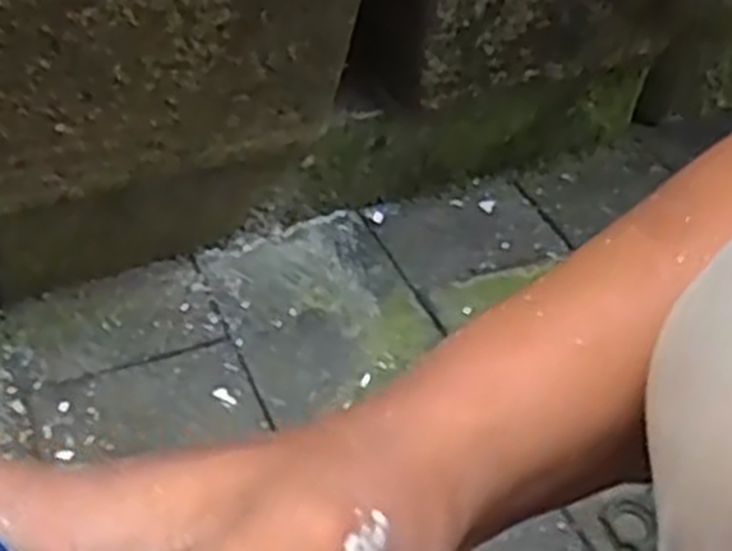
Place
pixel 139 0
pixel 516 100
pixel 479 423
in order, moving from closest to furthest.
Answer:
pixel 479 423 < pixel 139 0 < pixel 516 100

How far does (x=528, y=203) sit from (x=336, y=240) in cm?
18.1

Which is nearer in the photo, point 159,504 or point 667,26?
point 159,504

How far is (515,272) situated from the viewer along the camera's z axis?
807 mm

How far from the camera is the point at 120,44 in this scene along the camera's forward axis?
1.901ft

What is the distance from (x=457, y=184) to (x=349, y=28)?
0.247 m

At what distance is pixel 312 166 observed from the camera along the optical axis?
0.777 m

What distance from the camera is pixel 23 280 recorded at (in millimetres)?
732

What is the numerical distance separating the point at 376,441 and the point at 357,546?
0.120 feet

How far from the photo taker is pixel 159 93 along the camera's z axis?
62.3cm

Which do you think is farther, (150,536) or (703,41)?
(703,41)

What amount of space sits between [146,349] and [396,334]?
0.185 meters

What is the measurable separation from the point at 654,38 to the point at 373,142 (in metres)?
0.270

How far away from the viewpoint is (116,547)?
21.9cm

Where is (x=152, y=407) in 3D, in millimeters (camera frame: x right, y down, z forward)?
(-146, 90, 675)

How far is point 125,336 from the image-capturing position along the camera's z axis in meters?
0.716

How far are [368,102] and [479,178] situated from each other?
140mm

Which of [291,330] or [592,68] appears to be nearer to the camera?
[291,330]

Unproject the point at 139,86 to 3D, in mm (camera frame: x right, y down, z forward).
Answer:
(-144, -120, 611)

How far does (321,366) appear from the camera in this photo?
0.716 m

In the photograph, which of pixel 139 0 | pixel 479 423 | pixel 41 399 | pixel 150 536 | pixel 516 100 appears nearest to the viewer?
pixel 150 536

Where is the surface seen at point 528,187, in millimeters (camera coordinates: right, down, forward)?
(144, -79, 884)

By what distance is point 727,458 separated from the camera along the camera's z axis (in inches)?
8.09
